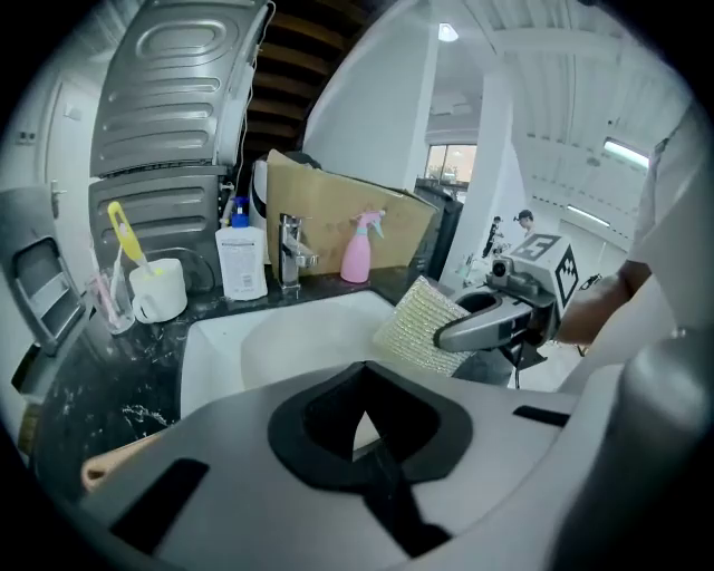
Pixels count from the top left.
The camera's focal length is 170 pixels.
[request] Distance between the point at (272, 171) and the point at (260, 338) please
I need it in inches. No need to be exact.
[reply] 23 in
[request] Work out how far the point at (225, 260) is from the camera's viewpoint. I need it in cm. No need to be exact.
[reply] 27 cm
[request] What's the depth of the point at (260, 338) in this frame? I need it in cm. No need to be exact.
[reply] 26 cm
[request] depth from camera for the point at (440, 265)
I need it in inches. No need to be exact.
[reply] 66 in
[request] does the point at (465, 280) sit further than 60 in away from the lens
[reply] nope
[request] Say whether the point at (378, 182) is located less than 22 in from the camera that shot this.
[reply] nope
